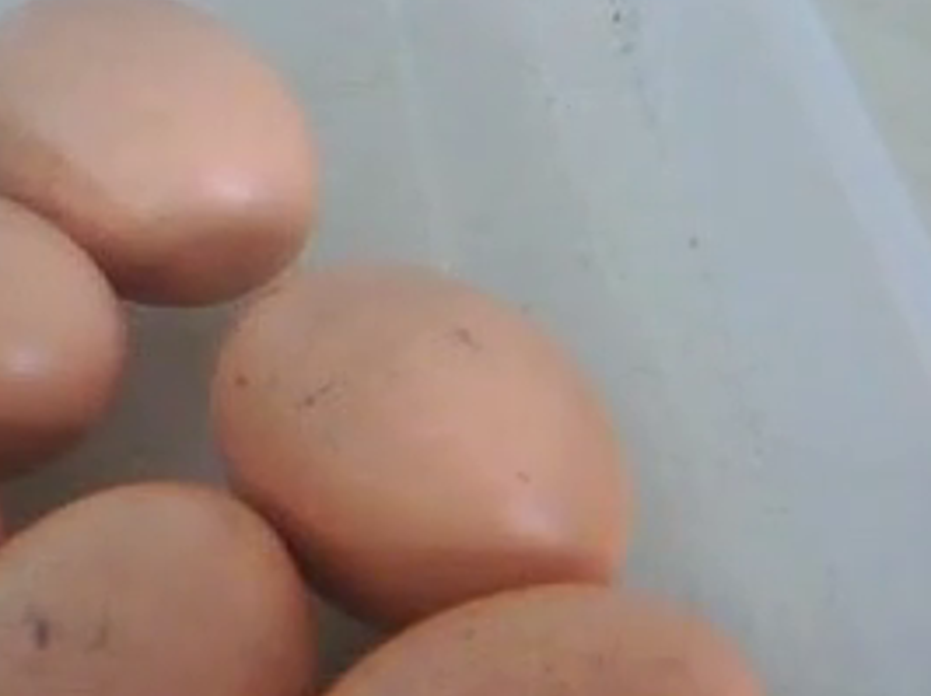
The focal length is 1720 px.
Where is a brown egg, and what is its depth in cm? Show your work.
Pixel: (127, 117)
Opposite edges: (70, 235), (229, 31)
Size in pixels = √((229 - 70)² + (235 - 31)²) = 259 px
Actual size ≈ 3.8 cm
Distance = focal length · actual size / size in pixels = 1720 · 3.8 / 259 = 25.2 cm
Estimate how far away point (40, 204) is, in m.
0.237
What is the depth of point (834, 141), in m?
0.191
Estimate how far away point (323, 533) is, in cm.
19.7
